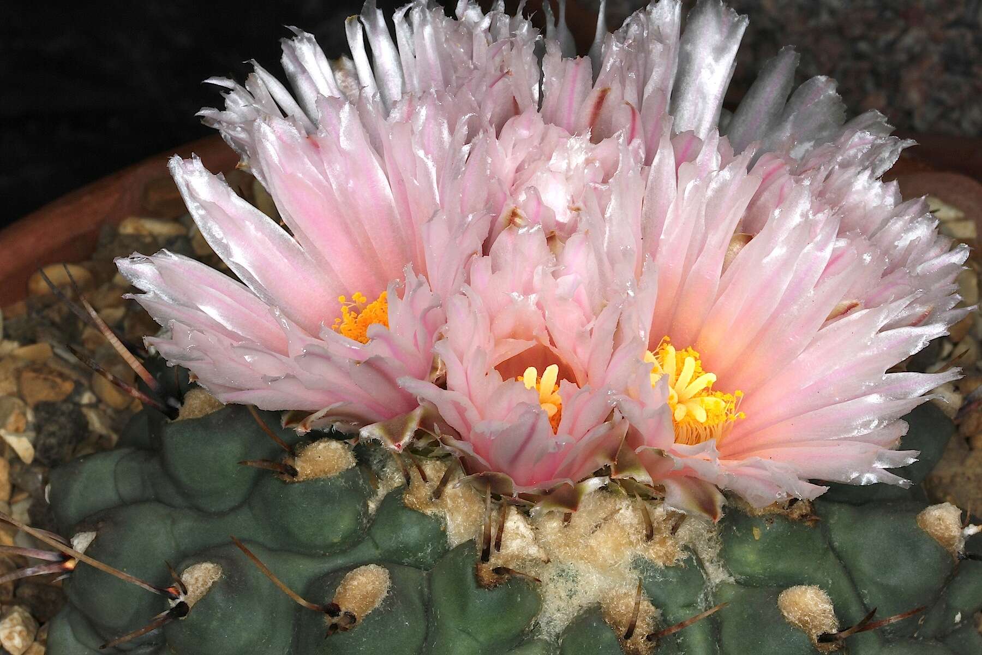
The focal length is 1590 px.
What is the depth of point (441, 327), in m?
0.204
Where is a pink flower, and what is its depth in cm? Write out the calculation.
Location: (525, 373)
Edges: (496, 239), (553, 487)
Span in the image = sqrt((553 - 496)**2 + (487 - 239)**2) = 254 px
Physical span ~ 3.3 cm
Distance from the camera = focal length * physical span / span in the image = 1590 * 3.3 / 254 = 20.7 cm
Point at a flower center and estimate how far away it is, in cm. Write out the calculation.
Location: (692, 395)
Edges: (659, 344), (722, 438)
Span in the image = sqrt((722 - 659)**2 + (438 - 344)**2) = 113 px
Physical span ~ 1.5 cm
Distance from the camera = focal length * physical span / span in the image = 1590 * 1.5 / 113 = 21.1 cm
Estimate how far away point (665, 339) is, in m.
0.223
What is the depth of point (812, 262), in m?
0.211
